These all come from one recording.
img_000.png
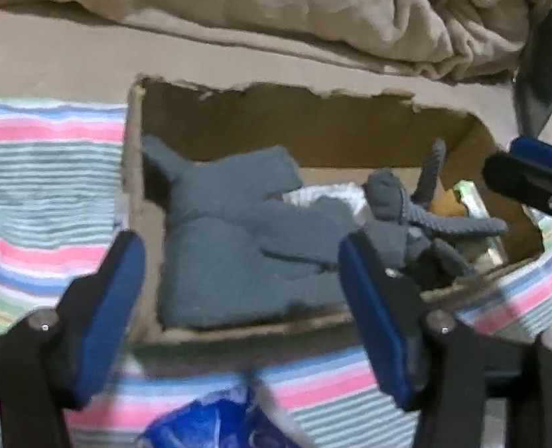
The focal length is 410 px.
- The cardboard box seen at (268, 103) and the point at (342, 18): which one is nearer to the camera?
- The cardboard box seen at (268, 103).
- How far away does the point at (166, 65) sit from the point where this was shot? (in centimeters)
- 32.8 cm.
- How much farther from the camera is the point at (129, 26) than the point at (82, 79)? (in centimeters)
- 4.5 cm.
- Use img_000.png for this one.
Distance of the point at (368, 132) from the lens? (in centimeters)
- 26.3 cm.
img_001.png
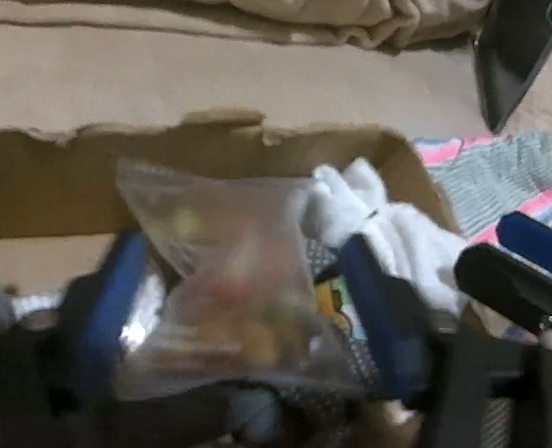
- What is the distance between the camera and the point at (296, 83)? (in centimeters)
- 30.6 cm.
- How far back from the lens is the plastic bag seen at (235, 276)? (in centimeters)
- 12.0 cm.
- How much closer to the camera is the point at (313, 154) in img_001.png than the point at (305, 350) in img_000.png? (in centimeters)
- 5.9 cm.
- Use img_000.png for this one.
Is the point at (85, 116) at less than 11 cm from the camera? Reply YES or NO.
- NO.
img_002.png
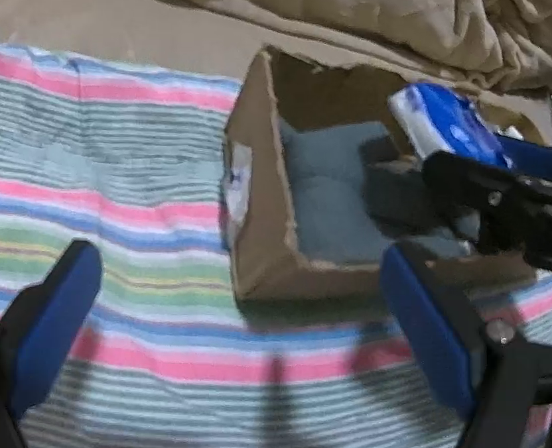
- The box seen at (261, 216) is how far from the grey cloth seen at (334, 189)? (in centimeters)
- 4.1 cm.
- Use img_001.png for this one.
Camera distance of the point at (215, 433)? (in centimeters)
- 12.3 cm.
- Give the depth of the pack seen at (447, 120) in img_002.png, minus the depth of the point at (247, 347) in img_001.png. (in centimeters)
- 5.7 cm.
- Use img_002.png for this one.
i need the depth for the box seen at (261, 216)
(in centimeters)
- 17.9 cm.
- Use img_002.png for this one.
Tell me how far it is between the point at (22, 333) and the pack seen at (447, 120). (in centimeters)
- 18.1 cm.
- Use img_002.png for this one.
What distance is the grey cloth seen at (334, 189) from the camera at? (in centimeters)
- 19.6 cm.
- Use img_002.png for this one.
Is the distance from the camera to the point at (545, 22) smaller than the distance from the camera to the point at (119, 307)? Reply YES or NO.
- NO.
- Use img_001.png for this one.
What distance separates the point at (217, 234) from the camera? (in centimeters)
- 12.8 cm.
